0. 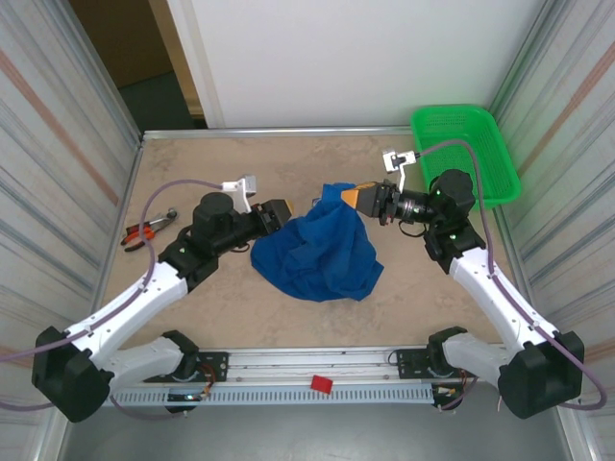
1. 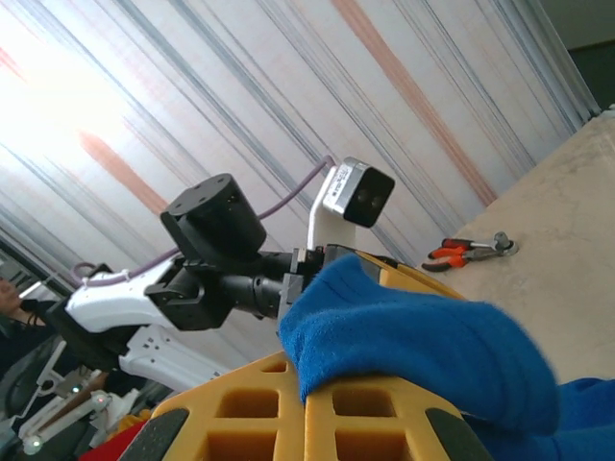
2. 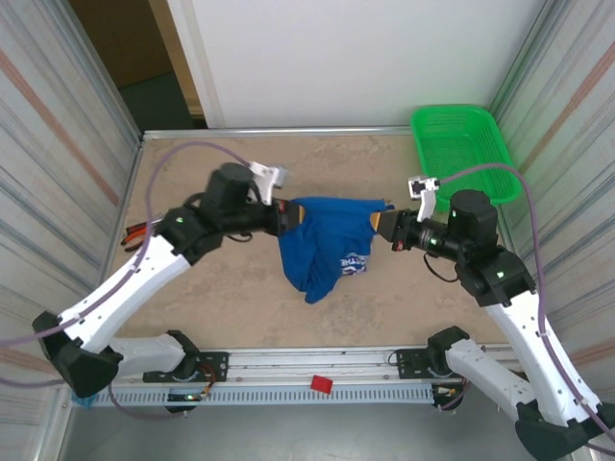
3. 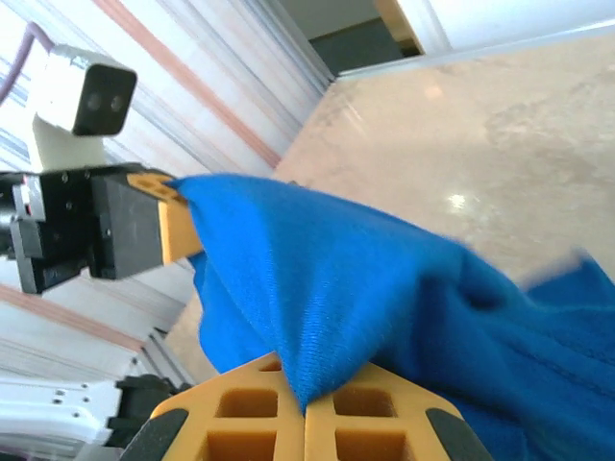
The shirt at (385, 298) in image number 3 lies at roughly 8.3 cm from the camera.
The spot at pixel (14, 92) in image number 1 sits 67.3 cm from the camera.
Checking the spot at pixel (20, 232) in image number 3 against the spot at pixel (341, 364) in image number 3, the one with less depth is the spot at pixel (341, 364) in image number 3.
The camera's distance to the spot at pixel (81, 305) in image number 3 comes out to 73.5 cm.
